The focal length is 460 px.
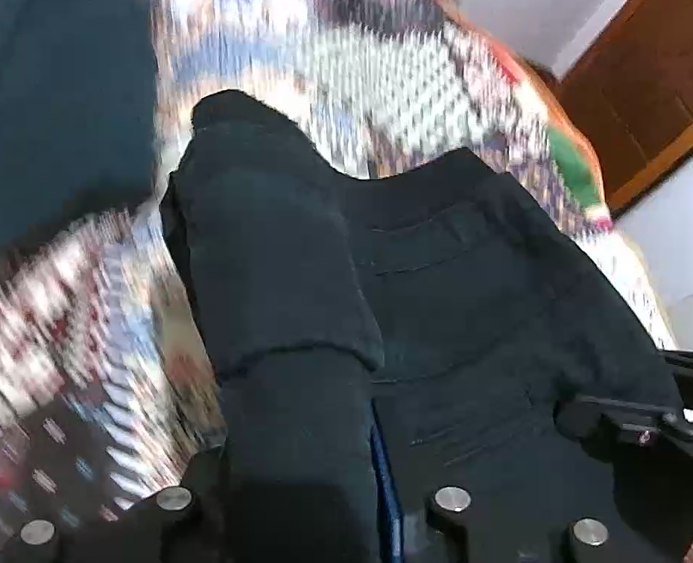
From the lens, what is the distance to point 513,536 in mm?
66

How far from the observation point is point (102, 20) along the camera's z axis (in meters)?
0.343

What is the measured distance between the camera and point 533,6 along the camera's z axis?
1745 millimetres

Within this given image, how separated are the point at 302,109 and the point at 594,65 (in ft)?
7.457

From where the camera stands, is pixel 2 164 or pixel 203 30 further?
pixel 203 30

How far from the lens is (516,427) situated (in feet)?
0.531

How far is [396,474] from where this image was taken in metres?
0.084

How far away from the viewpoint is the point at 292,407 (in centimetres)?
8.7

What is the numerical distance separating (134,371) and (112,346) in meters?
0.017

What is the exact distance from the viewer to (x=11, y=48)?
0.908 feet

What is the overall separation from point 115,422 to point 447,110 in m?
0.490

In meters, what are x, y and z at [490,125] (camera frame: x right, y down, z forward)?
(0.176, -0.189, 0.515)

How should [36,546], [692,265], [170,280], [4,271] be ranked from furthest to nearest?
[692,265]
[4,271]
[170,280]
[36,546]

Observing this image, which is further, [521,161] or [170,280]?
[521,161]

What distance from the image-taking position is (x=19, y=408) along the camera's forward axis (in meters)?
0.174

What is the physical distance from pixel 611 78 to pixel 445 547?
2.450 m

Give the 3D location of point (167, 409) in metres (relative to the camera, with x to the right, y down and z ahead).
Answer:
(-0.074, 0.053, 0.174)

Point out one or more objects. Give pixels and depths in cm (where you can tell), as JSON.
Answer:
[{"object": "folded dark teal garment", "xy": [16, 131], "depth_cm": 27.0}, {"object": "patterned bedspread", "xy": [30, 354], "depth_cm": 19.2}, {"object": "black pants", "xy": [463, 310]}]
